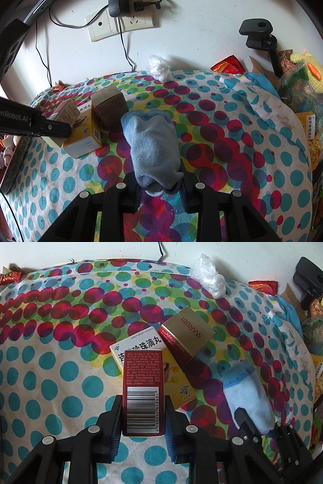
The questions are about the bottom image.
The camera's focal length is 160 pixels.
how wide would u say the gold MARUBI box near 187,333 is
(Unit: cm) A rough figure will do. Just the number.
4
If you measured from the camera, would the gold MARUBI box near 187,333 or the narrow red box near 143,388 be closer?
narrow red box
